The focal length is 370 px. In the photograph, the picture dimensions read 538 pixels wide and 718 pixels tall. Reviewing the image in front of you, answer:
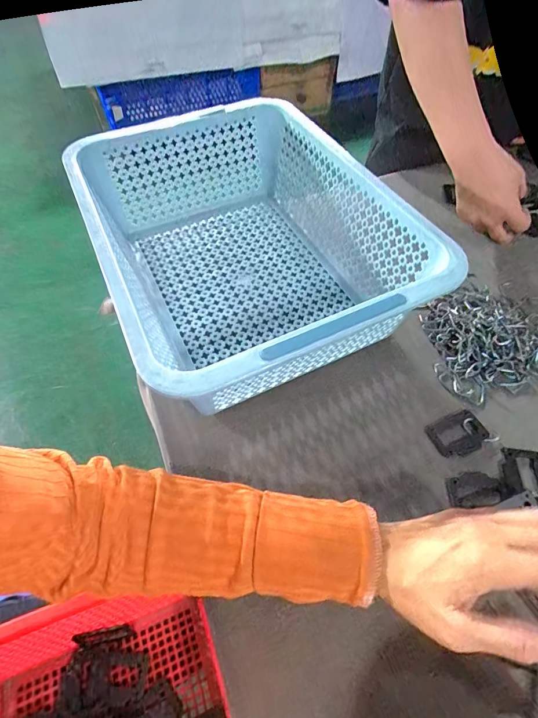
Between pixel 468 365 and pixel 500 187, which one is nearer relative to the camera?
pixel 468 365

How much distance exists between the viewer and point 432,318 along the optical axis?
17.17 inches

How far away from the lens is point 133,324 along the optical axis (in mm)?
286

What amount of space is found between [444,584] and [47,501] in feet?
0.798

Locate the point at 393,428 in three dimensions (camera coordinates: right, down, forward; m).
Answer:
(0.122, 0.069, 0.362)

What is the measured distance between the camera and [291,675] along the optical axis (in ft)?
0.859

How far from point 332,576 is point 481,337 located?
31.0cm

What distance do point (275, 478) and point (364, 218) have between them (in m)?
0.301

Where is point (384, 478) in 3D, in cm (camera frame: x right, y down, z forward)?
(10.5, 10.9, 33.4)

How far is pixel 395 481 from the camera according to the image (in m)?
0.332

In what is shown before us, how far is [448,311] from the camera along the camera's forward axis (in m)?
0.439

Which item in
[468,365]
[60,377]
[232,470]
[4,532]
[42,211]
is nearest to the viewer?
[4,532]

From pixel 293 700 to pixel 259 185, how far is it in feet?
2.029

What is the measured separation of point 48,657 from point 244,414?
0.981ft

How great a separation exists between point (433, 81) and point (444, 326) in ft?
0.927

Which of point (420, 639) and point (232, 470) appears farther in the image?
point (232, 470)

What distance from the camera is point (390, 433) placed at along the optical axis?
0.359 metres

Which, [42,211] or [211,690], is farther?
[42,211]

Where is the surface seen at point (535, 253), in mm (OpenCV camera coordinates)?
(373, -148, 515)

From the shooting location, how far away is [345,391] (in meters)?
0.384

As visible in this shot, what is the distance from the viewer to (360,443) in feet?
1.160

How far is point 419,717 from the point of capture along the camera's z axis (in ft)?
0.802

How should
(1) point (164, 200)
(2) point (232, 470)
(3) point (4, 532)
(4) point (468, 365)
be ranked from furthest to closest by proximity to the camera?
(1) point (164, 200) > (4) point (468, 365) > (2) point (232, 470) > (3) point (4, 532)
